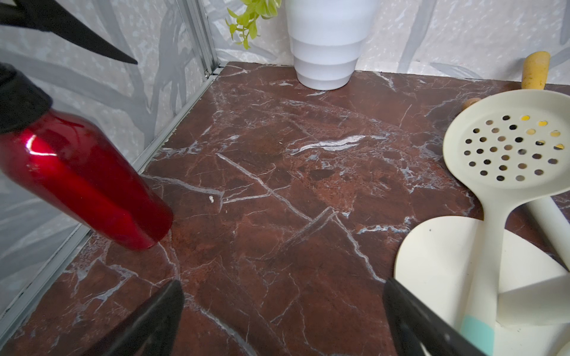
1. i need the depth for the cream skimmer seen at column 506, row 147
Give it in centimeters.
Around 20.1 centimeters
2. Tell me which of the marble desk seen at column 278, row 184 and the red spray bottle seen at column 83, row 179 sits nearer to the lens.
The red spray bottle
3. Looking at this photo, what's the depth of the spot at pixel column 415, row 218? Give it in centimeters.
Around 18.9 centimeters
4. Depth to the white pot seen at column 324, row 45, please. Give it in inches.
Around 10.3 inches
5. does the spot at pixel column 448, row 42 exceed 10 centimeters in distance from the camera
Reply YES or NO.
YES
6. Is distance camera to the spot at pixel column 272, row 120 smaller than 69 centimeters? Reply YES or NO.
YES
